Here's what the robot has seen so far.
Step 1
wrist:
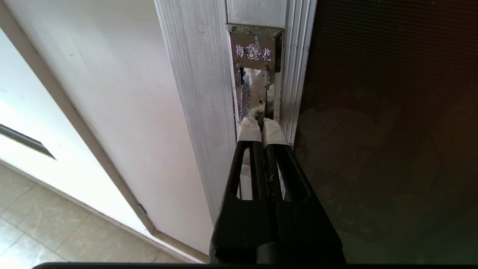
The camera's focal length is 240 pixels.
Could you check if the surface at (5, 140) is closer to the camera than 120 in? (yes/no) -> yes
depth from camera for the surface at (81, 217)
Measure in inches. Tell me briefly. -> 65.8 in, roughly.
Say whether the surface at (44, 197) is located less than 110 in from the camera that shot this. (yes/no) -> yes
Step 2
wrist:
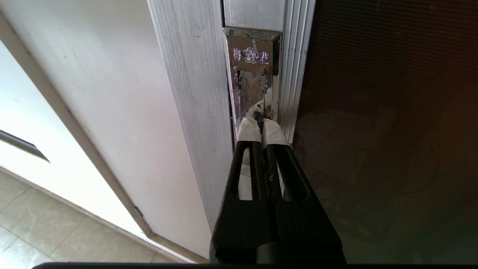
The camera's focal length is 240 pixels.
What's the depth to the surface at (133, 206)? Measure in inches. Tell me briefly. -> Roughly 47.7 in.
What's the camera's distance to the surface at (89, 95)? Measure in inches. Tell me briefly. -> Estimated at 26.4 in.
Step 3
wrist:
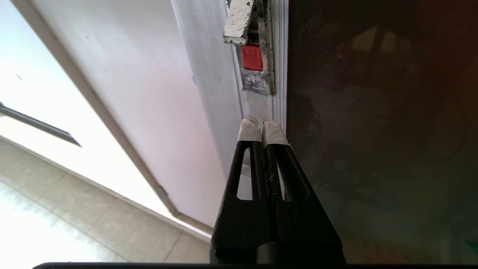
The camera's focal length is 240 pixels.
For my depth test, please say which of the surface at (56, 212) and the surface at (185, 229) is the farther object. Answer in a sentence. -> The surface at (56, 212) is farther.
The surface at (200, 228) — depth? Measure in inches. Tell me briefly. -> Depth: 53.9 in.
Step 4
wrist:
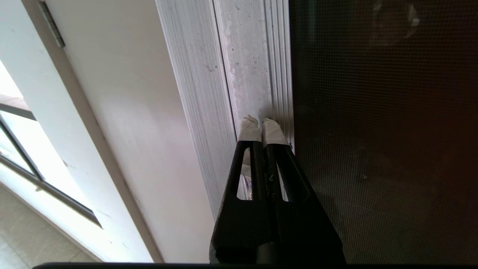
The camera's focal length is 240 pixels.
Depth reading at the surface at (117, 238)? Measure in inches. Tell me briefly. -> Somewhere near 49.8 in.
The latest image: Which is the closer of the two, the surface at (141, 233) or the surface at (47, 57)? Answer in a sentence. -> The closer one is the surface at (47, 57).
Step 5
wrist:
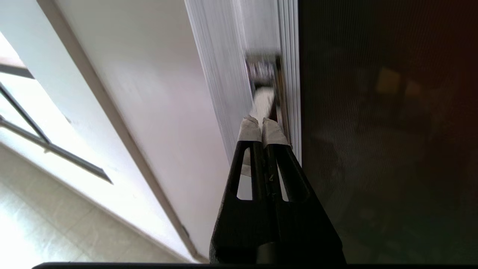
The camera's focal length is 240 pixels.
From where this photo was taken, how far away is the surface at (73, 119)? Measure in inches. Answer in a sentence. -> That's 42.5 in.
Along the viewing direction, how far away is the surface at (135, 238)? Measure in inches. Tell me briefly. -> 70.6 in.
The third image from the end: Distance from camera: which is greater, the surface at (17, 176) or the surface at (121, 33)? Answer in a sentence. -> The surface at (17, 176) is farther.
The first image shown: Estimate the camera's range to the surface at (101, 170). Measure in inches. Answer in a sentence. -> It's roughly 39.5 in from the lens.
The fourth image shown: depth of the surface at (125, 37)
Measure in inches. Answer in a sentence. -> I'd say 20.2 in.
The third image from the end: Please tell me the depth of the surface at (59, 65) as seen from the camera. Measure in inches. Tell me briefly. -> Roughly 29.7 in from the viewpoint.
